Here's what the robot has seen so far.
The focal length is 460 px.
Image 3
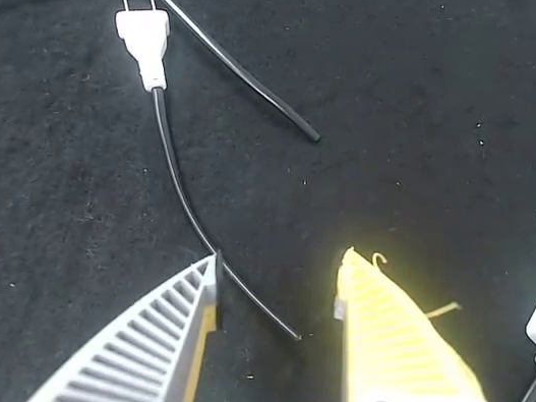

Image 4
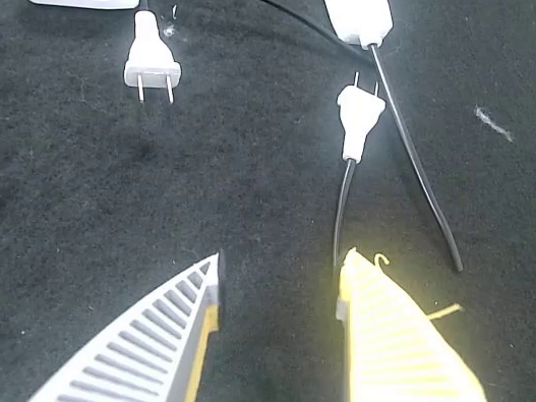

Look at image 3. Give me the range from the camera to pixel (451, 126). 0.229 metres
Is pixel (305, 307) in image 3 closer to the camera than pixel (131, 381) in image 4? no
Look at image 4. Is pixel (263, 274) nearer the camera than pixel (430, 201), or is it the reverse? pixel (263, 274)
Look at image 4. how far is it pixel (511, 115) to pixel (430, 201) 0.106 metres
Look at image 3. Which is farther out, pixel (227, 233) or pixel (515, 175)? pixel (515, 175)
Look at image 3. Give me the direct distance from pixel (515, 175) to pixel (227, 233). 0.142 metres
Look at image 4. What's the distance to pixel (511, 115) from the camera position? 0.286 metres
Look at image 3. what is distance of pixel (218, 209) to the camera 0.193 metres
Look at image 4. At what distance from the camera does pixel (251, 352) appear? 0.179 metres
